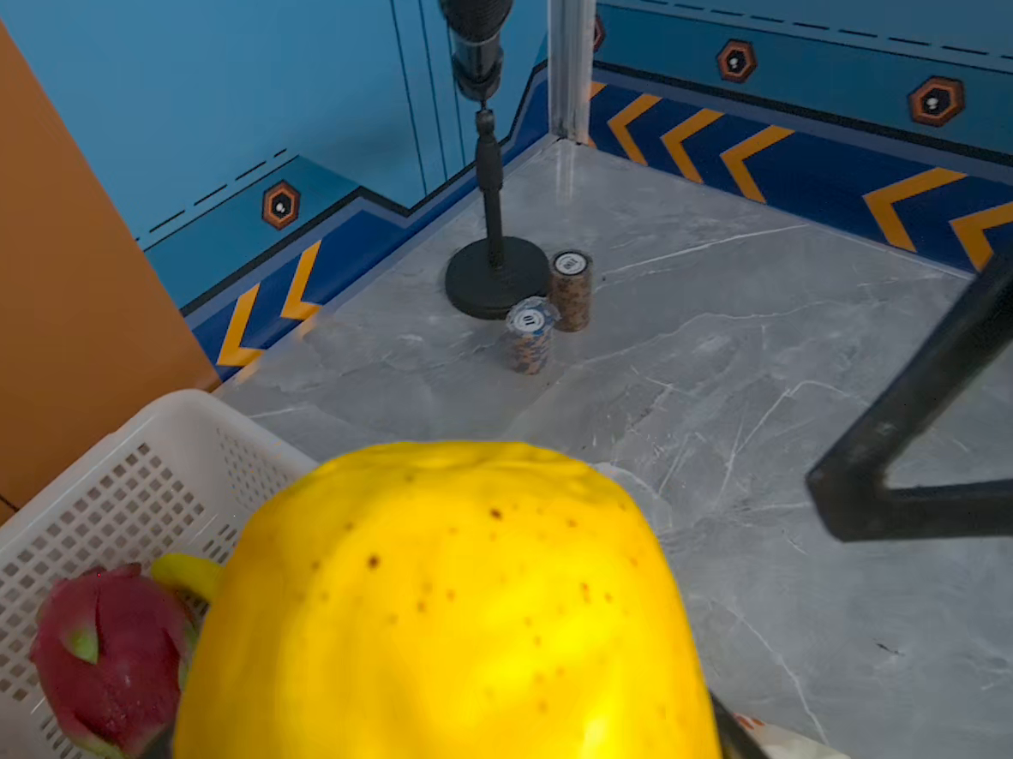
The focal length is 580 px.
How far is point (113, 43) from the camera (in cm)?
42.0
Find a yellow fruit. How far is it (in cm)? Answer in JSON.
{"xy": [447, 717], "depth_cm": 5.6}
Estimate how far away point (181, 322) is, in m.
0.552
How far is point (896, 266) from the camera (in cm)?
56.8
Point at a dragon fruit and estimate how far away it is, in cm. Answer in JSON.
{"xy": [116, 635], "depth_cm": 34.7}
